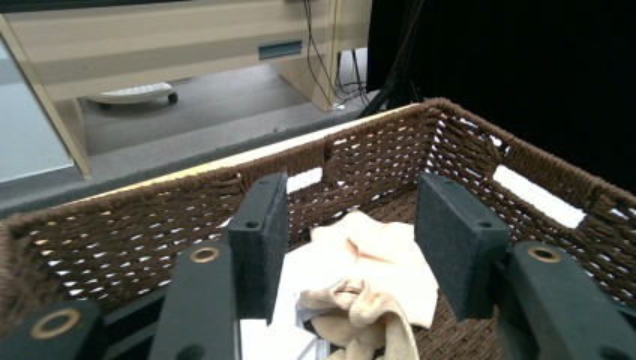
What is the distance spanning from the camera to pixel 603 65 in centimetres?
97.5

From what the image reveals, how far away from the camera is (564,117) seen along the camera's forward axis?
1112 millimetres

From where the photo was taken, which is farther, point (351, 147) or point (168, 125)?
point (168, 125)

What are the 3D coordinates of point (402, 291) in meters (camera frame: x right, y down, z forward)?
(0.074, 0.098, 0.285)

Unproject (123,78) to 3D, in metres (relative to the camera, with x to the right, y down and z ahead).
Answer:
(-0.752, -0.393, 1.249)

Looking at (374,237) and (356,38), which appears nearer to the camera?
(374,237)

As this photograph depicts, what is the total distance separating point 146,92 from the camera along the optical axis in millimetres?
1700

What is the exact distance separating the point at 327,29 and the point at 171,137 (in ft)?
2.984

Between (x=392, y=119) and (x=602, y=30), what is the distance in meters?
1.061

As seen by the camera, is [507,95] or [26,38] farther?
[507,95]

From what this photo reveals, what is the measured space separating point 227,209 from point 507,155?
0.848 feet

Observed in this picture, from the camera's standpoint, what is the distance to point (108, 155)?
145.9cm

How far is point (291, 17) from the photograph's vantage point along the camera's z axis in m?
1.406

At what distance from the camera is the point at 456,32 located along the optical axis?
1.397m

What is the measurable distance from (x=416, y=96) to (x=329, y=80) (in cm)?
50.2

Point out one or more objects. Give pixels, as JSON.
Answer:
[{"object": "beige cloths", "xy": [375, 279]}]

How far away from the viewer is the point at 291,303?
0.855 ft

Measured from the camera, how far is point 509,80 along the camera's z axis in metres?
1.248
